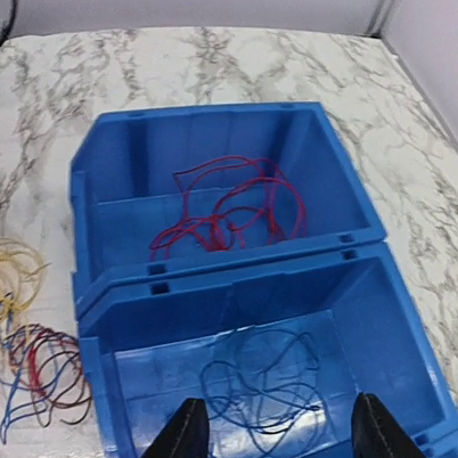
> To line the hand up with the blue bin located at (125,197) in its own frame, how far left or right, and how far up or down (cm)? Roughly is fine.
The gripper should go 15cm left and 6cm down.
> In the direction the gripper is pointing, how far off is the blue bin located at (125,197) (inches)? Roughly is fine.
Close to 11in.
